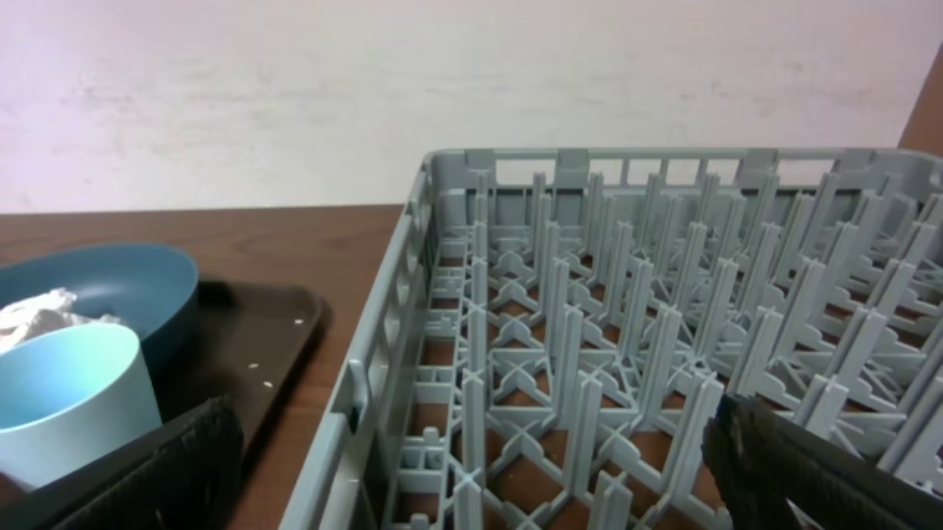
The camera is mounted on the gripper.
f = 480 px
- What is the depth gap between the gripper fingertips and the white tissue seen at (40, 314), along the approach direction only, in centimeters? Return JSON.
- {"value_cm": 20.0}
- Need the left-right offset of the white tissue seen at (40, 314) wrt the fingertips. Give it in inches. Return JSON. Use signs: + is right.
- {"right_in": -11.3}
